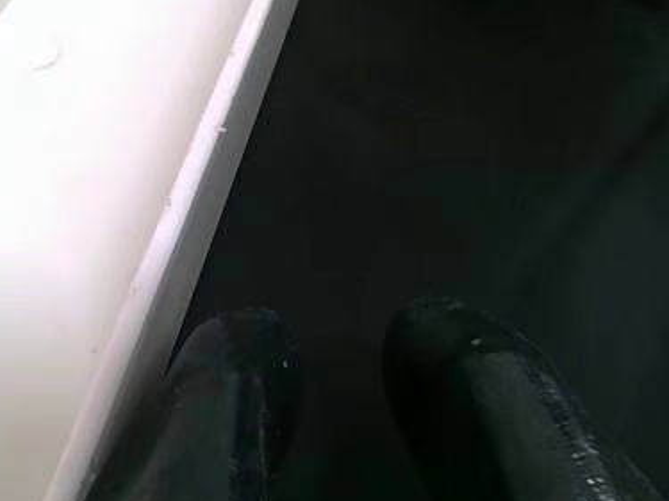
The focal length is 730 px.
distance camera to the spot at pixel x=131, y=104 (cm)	15.5
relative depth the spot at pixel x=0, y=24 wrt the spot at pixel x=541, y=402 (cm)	9.6
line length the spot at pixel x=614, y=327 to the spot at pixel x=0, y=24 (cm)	14.6
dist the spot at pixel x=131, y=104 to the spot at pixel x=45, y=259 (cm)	4.1
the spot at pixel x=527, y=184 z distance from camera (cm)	15.4
